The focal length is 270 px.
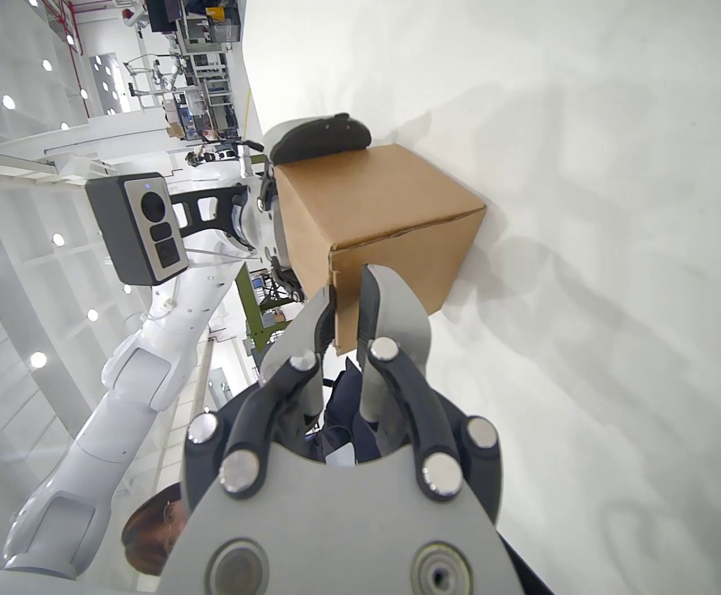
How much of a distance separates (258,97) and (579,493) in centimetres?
63.9

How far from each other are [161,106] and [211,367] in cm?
533.4

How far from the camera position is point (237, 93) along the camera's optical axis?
4047mm

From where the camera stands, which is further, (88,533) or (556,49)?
(88,533)

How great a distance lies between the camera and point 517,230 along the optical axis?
110mm

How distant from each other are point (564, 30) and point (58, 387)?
6154 mm

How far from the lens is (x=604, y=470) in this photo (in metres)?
0.102

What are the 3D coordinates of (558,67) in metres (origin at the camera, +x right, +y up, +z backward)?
(0.067, 0.069, -0.077)

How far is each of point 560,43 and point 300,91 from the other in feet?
0.941

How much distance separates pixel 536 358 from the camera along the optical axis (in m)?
0.121

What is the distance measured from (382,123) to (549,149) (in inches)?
4.54

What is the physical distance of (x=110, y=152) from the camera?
15.710ft

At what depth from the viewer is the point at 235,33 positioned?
3.063 metres

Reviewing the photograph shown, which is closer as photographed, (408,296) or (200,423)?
(200,423)

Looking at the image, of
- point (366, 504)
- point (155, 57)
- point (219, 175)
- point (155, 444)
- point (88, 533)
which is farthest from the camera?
point (155, 444)

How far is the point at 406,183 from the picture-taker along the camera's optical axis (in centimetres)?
13.2

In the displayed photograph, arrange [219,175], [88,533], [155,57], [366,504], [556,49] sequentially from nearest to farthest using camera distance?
[366,504] < [556,49] < [219,175] < [88,533] < [155,57]

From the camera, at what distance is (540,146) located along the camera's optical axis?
91mm

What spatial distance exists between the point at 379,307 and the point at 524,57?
3.99 inches

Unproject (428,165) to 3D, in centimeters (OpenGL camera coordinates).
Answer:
(4.4, 6.6, -14.6)

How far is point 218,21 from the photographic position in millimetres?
2895

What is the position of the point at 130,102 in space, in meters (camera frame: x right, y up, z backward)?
(-4.158, 3.522, -4.816)

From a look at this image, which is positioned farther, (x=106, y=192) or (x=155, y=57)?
(x=155, y=57)
